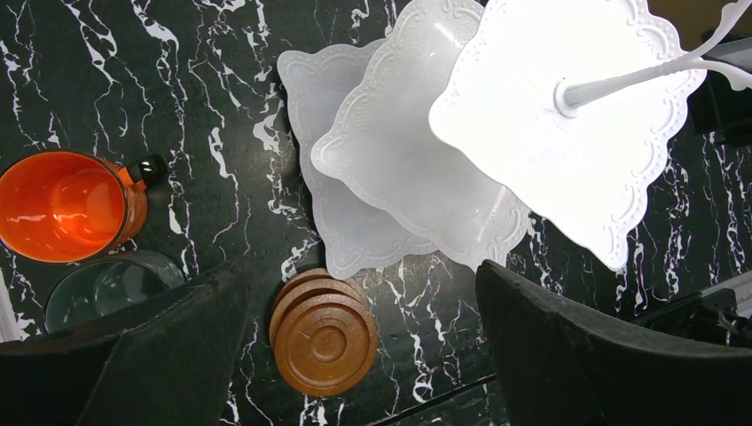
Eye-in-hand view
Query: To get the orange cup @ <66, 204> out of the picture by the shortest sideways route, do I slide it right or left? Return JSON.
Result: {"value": "left"}
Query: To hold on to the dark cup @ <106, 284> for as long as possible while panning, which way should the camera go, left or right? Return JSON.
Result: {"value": "left"}
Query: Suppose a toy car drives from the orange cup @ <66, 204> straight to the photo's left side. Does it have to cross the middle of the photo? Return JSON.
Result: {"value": "no"}
